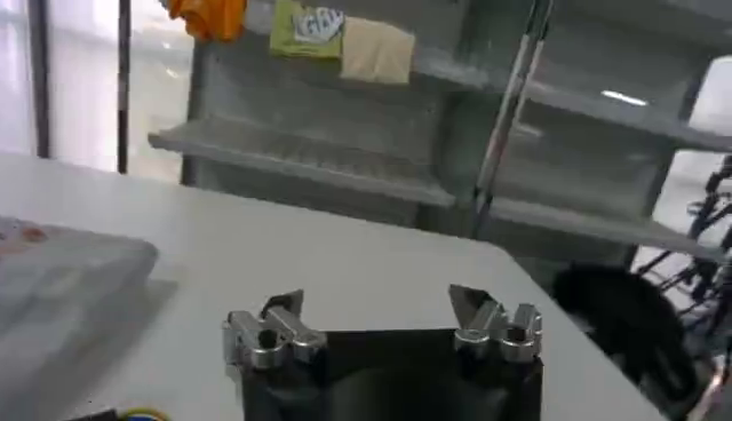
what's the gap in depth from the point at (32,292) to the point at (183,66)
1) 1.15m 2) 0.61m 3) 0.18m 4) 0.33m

1) 1.15m

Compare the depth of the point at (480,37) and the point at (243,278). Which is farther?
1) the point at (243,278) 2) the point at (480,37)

2) the point at (480,37)

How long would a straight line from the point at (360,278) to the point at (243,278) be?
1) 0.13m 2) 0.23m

1) 0.13m

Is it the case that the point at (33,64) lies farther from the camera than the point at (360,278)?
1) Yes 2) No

1) Yes

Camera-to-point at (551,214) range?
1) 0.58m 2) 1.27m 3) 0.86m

2) 1.27m

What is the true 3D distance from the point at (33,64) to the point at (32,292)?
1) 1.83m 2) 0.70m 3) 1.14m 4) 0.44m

1) 1.83m

